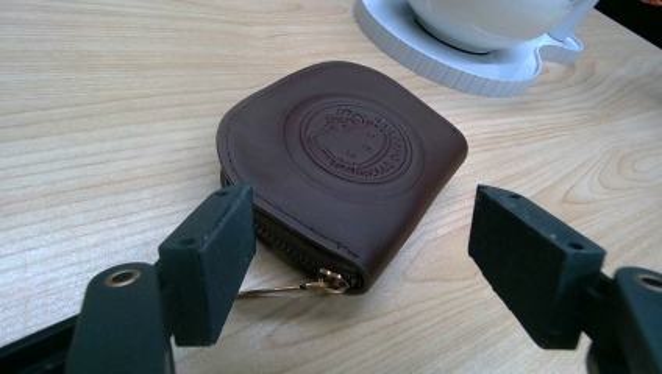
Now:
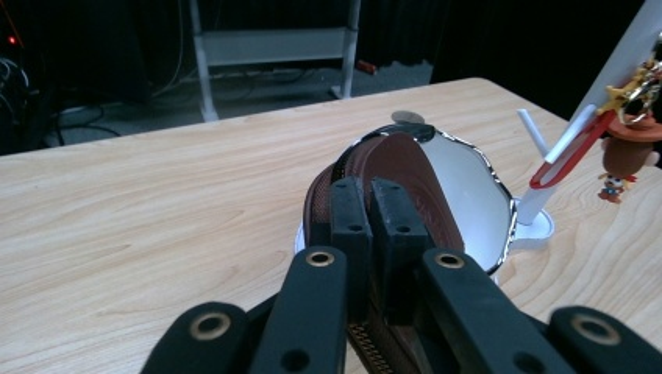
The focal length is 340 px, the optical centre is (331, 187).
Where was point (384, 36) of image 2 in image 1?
out of view
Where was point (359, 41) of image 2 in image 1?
out of view
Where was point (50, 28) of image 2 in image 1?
out of view
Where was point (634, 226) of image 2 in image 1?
[640, 72]
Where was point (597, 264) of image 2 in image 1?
[612, 83]
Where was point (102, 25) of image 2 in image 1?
out of view
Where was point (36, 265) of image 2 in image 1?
out of view
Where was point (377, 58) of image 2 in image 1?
out of view
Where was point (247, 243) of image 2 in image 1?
out of view
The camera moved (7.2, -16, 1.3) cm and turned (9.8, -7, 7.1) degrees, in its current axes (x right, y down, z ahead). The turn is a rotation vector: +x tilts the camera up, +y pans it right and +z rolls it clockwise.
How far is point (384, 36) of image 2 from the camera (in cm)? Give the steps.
In image 1: out of view, so can't triangulate
Depth: about 226.4 cm
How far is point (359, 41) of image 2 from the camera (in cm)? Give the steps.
In image 1: out of view, so can't triangulate
Depth: about 221.5 cm
